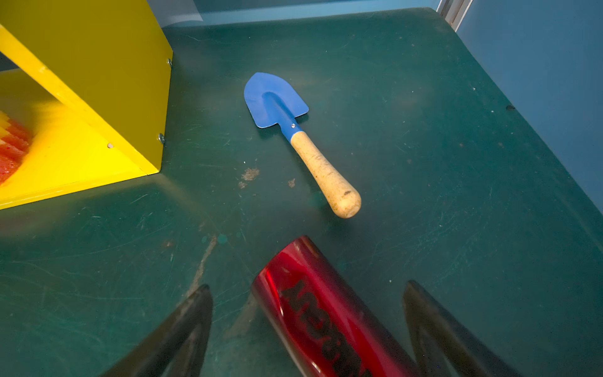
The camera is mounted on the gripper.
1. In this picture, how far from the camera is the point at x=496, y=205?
18.6cm
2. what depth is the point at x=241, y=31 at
33.3cm
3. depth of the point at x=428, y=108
24.6cm
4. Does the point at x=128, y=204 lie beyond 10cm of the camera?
Yes
